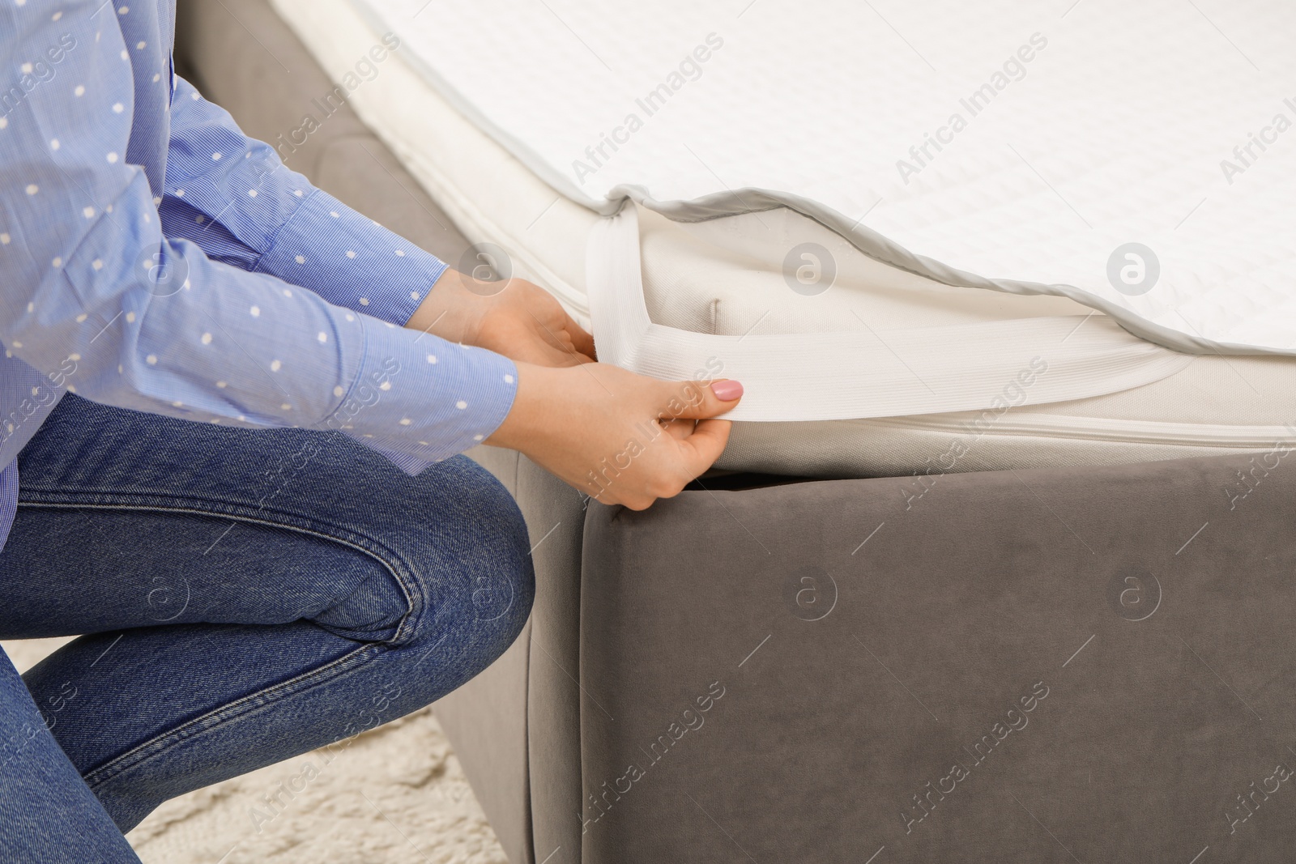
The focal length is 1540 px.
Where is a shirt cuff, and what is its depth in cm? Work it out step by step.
Location: (351, 261)
Opposite edges: (278, 233), (431, 289)
Size in pixels = √((431 - 278)² + (289 - 233)²) = 163 px
Physical size ≈ 9.8 cm
Distance from the camera = focal length · physical size / size in pixels = 1540 · 9.8 / 163 = 92.6 cm
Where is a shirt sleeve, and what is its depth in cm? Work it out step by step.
Location: (282, 218)
Opposite edges: (170, 148), (416, 304)
Size in pixels = √((416 - 170)² + (304 - 148)²) = 291 px
Physical size ≈ 17.4 cm
Distance from the camera = focal length · physical size / size in pixels = 1540 · 17.4 / 291 = 92.1 cm
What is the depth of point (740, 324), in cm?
85.1
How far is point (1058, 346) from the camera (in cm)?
87.0
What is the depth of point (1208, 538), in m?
0.87
